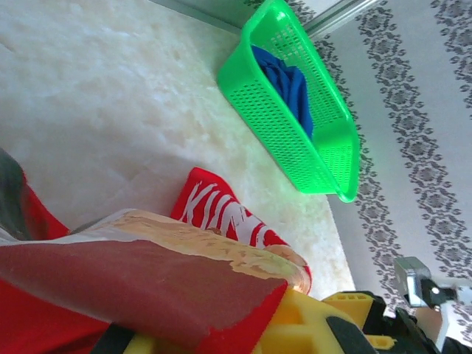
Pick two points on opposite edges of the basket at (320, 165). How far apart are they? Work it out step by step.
Physical size ~ 34.4 cm
Edge pixels: (243, 28), (347, 201)
Size in the image = sqrt((347 - 243)**2 + (201 - 28)**2) = 202 px
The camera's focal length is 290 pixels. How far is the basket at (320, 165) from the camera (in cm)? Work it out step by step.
Distance from the camera = focal length * physical size / size in the image = 290 * 34.4 / 202 = 49.4 cm
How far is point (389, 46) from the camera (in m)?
0.635
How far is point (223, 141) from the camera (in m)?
0.463
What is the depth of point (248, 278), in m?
0.084
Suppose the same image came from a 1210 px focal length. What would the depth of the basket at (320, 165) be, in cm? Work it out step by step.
Distance from the camera = focal length * physical size / size in the image = 1210 * 34.4 / 202 = 206.1 cm
